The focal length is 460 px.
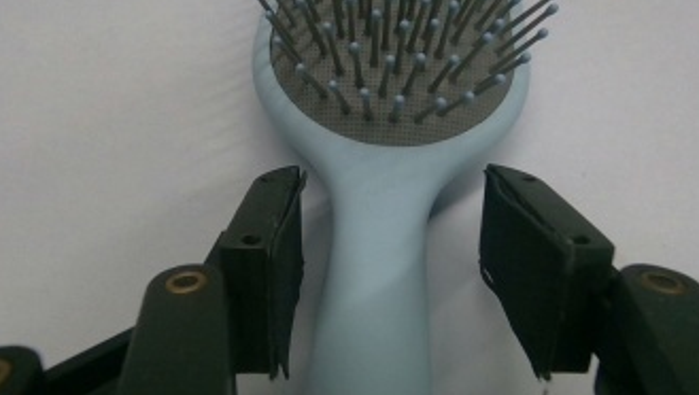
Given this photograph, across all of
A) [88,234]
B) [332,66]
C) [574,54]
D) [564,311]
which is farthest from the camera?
[574,54]

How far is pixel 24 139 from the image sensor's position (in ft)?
0.409

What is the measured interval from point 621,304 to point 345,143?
0.055m

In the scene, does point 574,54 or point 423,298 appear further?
point 574,54

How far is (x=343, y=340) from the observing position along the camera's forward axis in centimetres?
7.9

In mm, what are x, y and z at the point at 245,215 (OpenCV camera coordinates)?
(-17, 3, 76)

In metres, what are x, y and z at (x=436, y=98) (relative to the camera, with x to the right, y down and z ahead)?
(0.018, -0.020, 0.093)

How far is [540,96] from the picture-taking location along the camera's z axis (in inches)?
5.17

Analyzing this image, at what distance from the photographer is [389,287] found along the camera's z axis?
0.271 ft

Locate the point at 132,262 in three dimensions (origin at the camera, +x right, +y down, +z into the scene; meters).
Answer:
(-0.054, 0.016, 0.113)

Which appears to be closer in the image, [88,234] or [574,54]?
[88,234]

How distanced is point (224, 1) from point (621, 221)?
0.432 feet

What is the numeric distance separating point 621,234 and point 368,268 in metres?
0.073

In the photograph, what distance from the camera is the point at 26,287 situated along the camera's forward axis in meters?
0.110

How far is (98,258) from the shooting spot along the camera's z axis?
0.372ft

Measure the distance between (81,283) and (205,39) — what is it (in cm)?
7.7

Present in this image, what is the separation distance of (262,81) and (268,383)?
0.209ft

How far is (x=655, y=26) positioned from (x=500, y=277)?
110mm

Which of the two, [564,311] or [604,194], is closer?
[564,311]

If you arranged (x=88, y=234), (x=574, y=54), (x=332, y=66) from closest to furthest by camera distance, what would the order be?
(x=332, y=66), (x=88, y=234), (x=574, y=54)

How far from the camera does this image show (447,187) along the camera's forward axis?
4.34 inches

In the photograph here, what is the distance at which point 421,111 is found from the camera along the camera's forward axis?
9.2 cm

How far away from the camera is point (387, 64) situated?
89mm
